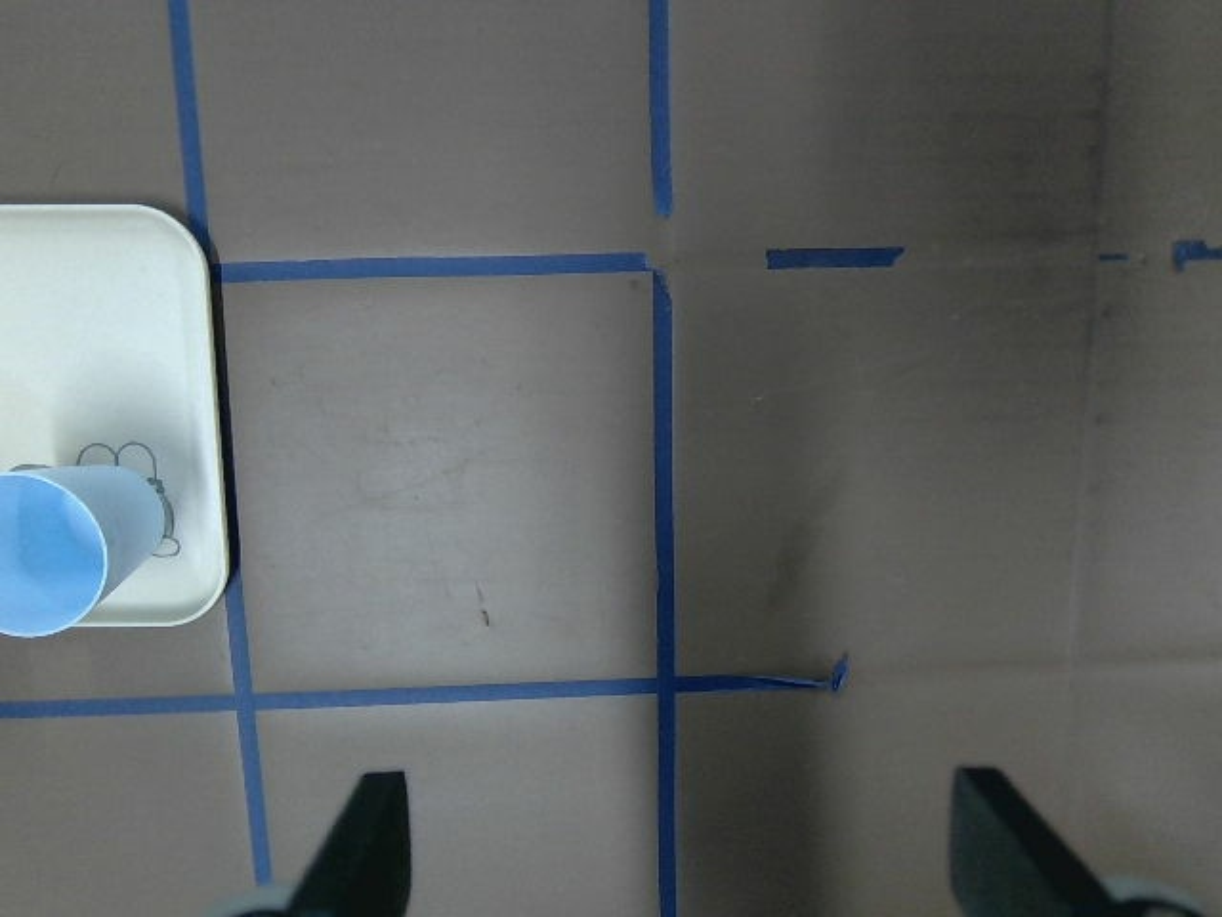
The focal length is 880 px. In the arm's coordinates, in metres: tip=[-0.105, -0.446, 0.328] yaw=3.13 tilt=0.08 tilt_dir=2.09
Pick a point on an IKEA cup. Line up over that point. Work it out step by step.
IKEA cup: at (62, 545)
Going straight down, the gripper lands at: (615, 463)
Gap right in the picture ~ -0.288 m
Gap up in the picture ~ -0.032 m
Picture right, in the arm's axes = (cos(yaw), sin(yaw)) = (cos(3.13), sin(3.13)) = (-1.000, 0.012)
Picture up, in the arm's axes = (-sin(yaw), cos(yaw)) = (-0.012, -1.000)
Move = gap right * picture right + gap up * picture up = -0.288 * (-1.000, 0.012) + (-0.032) * (-0.012, -1.000) = (0.288, 0.029) m
Goal = tip + move = (-0.105, -0.446) + (0.288, 0.029) = (0.183, -0.417) m
Length of the move = sqrt(0.288**2 + 0.029**2) = 0.289 m
Already lined up (within 0.02 m)? 0.289 >= 0.02, so no
